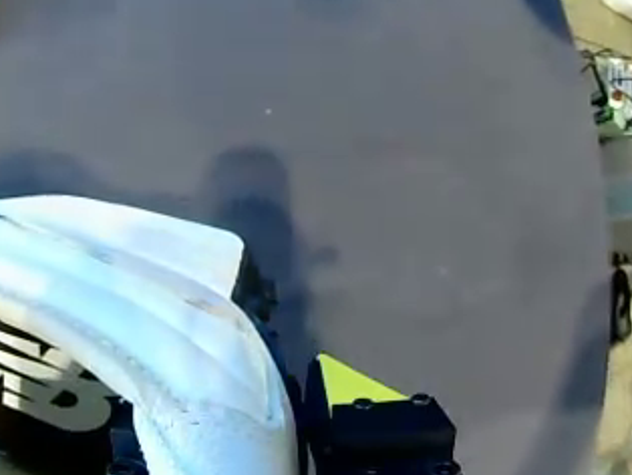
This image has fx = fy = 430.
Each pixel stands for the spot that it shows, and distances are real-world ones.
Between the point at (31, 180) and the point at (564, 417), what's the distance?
59.0 centimetres
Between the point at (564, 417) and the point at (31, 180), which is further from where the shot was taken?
the point at (564, 417)
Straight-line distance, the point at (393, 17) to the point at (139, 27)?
23.4 centimetres
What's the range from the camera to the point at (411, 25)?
36.0 centimetres
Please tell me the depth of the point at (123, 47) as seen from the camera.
31.7 centimetres
